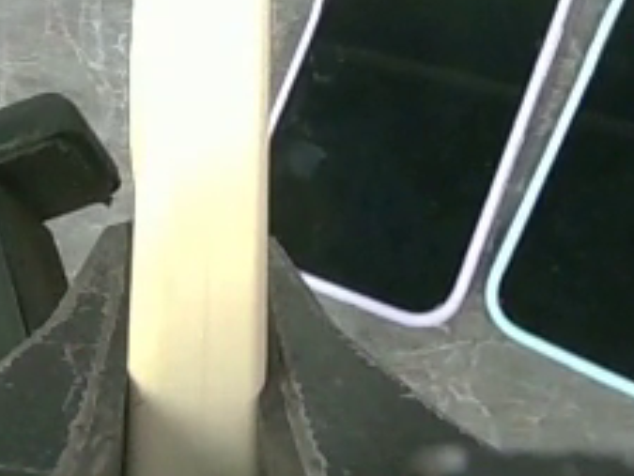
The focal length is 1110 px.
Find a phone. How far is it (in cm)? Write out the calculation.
Pixel: (440, 4)
Edge pixels: (304, 34), (526, 115)
Span in pixels = √((526 - 304)² + (115 - 34)²) = 236 px
Actual span ≈ 7.4 cm
Distance from the camera = focal length · actual span / span in pixels = 1110 · 7.4 / 236 = 34.8 cm
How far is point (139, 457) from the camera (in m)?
0.10
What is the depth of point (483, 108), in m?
0.34
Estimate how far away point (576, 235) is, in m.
0.32
